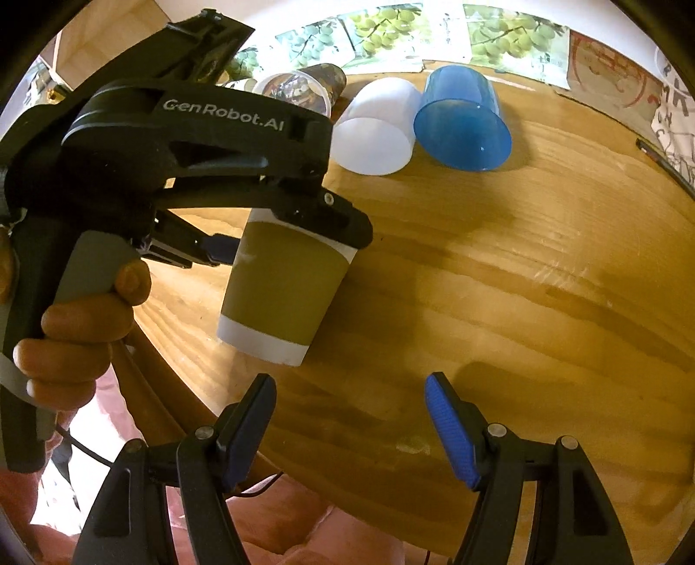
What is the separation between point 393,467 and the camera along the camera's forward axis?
12.5 cm

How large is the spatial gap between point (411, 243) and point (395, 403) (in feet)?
0.323

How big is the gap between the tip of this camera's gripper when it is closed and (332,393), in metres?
0.028

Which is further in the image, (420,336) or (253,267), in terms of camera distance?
(420,336)

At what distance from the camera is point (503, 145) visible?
0.140m

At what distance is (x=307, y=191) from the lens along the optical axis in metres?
0.079

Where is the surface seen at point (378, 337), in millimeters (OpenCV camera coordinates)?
(15, 17, 153)

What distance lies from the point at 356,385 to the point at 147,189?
0.139 meters

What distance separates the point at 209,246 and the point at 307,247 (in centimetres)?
7.1

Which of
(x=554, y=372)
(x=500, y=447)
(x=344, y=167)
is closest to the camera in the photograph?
(x=500, y=447)

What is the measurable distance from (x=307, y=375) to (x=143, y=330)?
8.68 inches

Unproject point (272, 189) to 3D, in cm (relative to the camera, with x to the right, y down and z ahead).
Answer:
(-2.5, -3.7, 7.7)

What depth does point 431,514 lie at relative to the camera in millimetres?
109

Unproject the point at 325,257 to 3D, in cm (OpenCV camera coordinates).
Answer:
(-1.2, -2.3, 12.4)

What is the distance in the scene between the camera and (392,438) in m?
0.131

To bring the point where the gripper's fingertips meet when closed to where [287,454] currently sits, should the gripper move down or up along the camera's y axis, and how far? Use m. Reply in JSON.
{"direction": "down", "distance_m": 0.055}

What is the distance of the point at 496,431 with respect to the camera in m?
0.072

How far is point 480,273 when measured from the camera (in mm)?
147

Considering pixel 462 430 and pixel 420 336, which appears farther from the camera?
pixel 420 336

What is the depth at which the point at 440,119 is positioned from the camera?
14.1 centimetres

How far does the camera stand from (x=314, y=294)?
0.421 ft

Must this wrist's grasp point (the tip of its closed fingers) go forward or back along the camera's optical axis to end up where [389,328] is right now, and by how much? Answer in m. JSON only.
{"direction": "forward", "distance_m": 0.024}

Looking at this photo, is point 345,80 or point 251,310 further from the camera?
point 345,80

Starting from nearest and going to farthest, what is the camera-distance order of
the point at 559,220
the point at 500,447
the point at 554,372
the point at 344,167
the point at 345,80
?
the point at 500,447
the point at 554,372
the point at 559,220
the point at 344,167
the point at 345,80

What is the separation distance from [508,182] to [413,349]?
0.143 m

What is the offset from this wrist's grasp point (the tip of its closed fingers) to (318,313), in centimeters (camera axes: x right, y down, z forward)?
(-1.8, -3.3, 0.6)

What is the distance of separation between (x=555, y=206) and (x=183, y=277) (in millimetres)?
333
